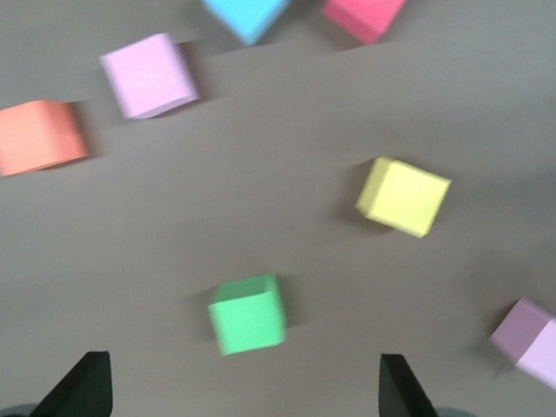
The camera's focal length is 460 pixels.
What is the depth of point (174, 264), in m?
0.54
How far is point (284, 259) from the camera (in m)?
0.53
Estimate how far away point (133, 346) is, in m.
0.55
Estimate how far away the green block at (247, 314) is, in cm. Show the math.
Real size ≈ 7.9 cm
Edges: (240, 279), (254, 348)
Size in pixels = √((254 - 240)² + (348 - 279)²) = 70 px
Distance from the camera = focal length · real size / size in pixels = 460 · 7.9 / 70 = 51.9 cm
